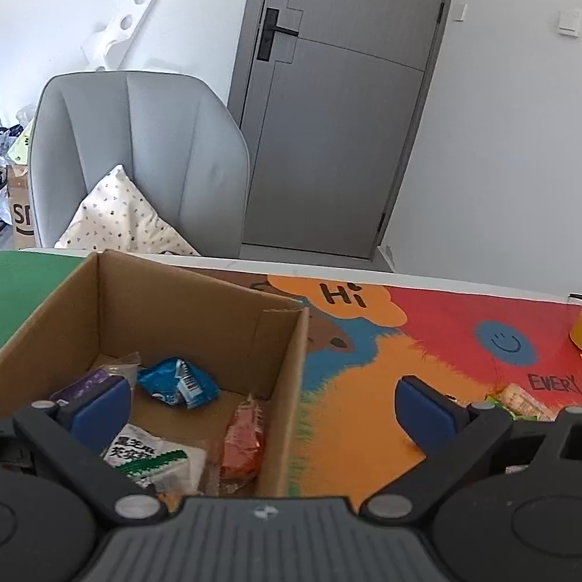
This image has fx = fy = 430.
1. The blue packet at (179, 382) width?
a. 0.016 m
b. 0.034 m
b. 0.034 m
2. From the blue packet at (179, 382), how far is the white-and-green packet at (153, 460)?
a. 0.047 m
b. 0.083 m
b. 0.083 m
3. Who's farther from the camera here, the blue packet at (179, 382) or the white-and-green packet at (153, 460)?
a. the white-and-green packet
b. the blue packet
b. the blue packet
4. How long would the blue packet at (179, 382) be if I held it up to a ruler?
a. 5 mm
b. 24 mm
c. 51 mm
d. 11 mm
c. 51 mm
